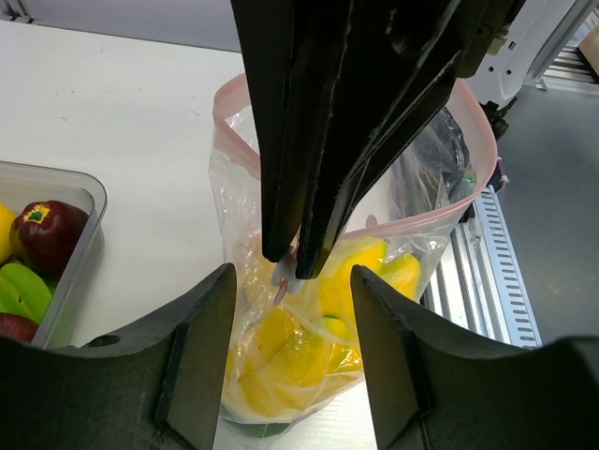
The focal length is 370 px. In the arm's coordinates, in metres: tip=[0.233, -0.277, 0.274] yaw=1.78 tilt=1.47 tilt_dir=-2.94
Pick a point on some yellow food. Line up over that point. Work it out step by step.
Yellow food: pixel (281, 347)
Going straight down, the gripper lands at: (296, 275)
Error right in the picture: about -0.002 m
Error up in the picture: about -0.011 m
Picture right, in the arm's axes = (cos(yaw), sin(yaw)) = (cos(1.78), sin(1.78)) = (-0.208, 0.978)
Picture up, in the arm's axes = (-sin(yaw), cos(yaw)) = (-0.978, -0.208)
Move = error right * picture right + error up * picture up = -0.002 * (-0.208, 0.978) + (-0.011) * (-0.978, -0.208) = (0.011, 0.000) m
Goal = tip + move = (0.233, -0.277) + (0.011, 0.000) = (0.244, -0.277) m
Distance to move = sqrt(0.011^2 + 0.000^2) = 0.011 m
Lined up already (within 0.02 m)? 0.011 < 0.02, so yes
